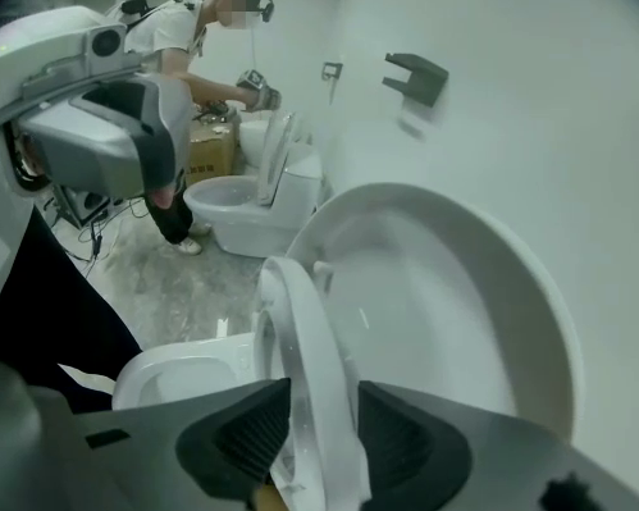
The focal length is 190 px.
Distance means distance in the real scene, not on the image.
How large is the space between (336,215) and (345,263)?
55 millimetres

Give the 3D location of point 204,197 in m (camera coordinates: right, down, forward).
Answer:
(-0.619, -0.324, 0.961)

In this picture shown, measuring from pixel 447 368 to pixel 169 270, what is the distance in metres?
1.32

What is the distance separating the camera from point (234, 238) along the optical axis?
1086 mm

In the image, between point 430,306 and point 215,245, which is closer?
point 430,306

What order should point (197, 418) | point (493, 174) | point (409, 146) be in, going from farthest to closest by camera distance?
point (409, 146)
point (493, 174)
point (197, 418)

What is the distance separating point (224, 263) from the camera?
1112mm

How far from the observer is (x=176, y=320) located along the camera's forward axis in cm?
81.9

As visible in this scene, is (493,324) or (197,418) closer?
(197,418)

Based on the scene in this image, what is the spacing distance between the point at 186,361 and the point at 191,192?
858mm

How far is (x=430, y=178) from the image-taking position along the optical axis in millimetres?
390

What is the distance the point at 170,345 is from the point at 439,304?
643 mm

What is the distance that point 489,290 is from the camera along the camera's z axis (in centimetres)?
7.7

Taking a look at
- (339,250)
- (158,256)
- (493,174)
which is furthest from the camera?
(158,256)

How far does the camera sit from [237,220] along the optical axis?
0.95 meters

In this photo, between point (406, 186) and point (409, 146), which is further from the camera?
point (409, 146)

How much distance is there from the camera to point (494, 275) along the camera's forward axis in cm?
7.1

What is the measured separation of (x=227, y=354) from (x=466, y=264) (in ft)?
1.83

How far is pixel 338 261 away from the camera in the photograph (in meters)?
0.22

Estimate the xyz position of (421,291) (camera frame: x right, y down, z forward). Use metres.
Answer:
(0.075, 0.025, 0.128)

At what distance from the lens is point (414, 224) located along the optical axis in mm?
121

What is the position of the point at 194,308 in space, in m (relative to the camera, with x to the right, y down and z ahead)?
(-0.660, 0.258, 0.887)

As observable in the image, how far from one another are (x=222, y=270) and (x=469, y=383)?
1.19m
